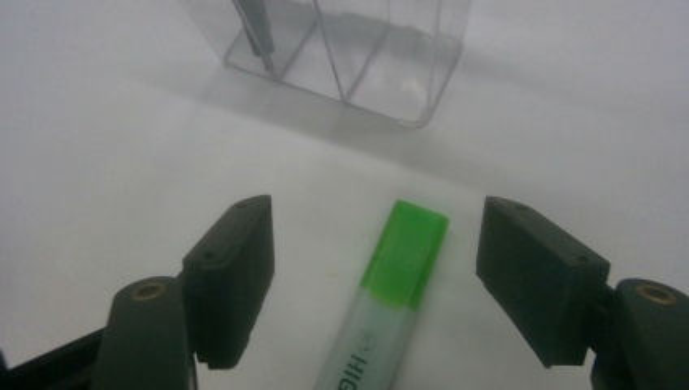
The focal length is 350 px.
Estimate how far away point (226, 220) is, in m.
0.08
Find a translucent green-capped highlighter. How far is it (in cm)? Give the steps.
Position in the image: (390, 293)
Edge pixels: (357, 292), (415, 318)
Size in the image = √((415 − 357)² + (318 − 292)²) = 64 px
Actual size ≈ 2.4 cm
Distance = focal length × actual size / size in the image = 350 × 2.4 / 64 = 13.1 cm
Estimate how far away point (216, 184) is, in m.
0.18
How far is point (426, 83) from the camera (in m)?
0.16
